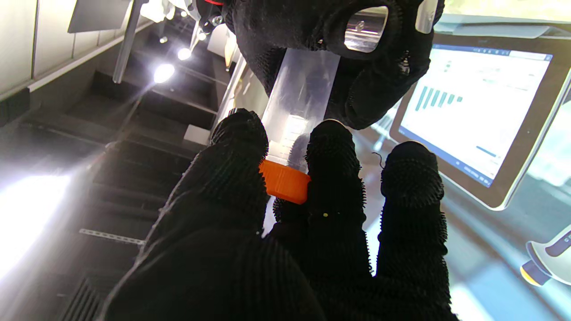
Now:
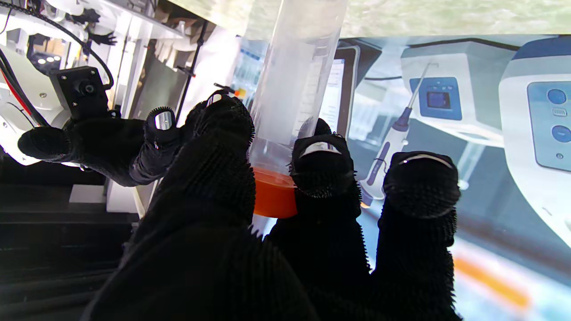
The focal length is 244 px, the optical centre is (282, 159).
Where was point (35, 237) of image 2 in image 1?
[157, 160]
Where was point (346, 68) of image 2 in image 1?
[551, 70]
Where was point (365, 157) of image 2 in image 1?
[554, 211]
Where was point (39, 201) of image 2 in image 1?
[164, 132]
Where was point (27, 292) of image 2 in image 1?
[144, 201]
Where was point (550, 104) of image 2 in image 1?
out of view
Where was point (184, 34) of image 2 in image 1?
out of view
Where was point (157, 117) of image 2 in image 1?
moved
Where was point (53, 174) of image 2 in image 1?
[177, 112]
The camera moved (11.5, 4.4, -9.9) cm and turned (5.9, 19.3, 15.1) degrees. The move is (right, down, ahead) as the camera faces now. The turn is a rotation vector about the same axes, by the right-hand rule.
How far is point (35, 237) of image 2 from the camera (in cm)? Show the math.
Match in image 1: (157, 160)
Lens distortion: small
Without the rotation = (157, 160) rotated by (-5.9, -19.3, -15.1) degrees = (34, 245)
Shift in y = 245 - 237 = 8 px, too small to triangulate
Estimated depth: about 299.7 cm
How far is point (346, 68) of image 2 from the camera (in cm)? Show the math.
Match in image 1: (551, 70)
Lens distortion: too large to triangulate
Estimated depth: about 77.9 cm
